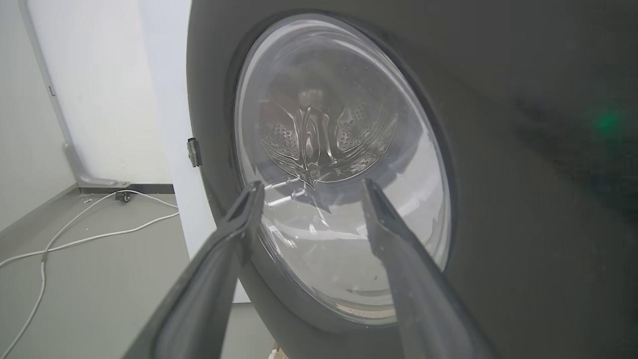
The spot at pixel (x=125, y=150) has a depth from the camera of 101.1cm.
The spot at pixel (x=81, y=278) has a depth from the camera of 69.1cm.
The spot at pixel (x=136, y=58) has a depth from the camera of 85.2cm.
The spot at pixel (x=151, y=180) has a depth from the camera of 108.6cm.
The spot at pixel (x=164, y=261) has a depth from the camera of 76.9cm.
